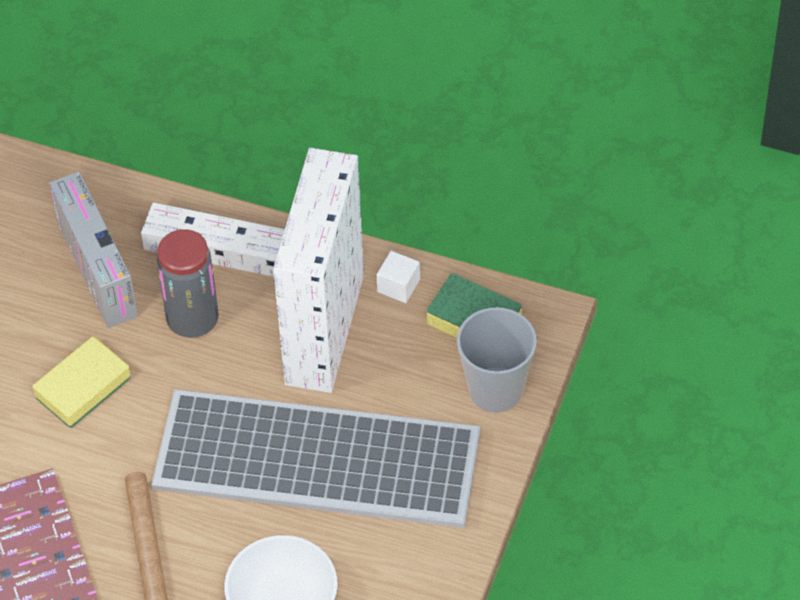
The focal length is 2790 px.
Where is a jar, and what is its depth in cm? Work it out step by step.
Position in the image: (187, 283)
Edge pixels: (161, 286), (213, 279)
Size in pixels = sqrt((213 - 161)**2 + (286 - 279)**2) = 52 px
Actual size ~ 6.1 cm
Depth = focal length * actual size / size in pixels = 2790 * 6.1 / 52 = 327.3 cm
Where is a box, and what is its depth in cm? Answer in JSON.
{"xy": [219, 236], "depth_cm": 333.1}
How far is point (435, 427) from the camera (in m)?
3.196
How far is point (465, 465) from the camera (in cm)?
317.0
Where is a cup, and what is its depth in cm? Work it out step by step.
Position in the image: (496, 357)
Edge pixels: (496, 308), (496, 412)
Size in pixels = 412 - 308 = 104 px
Actual size ~ 12.3 cm
Depth = focal length * actual size / size in pixels = 2790 * 12.3 / 104 = 330.0 cm
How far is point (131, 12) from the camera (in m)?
4.612
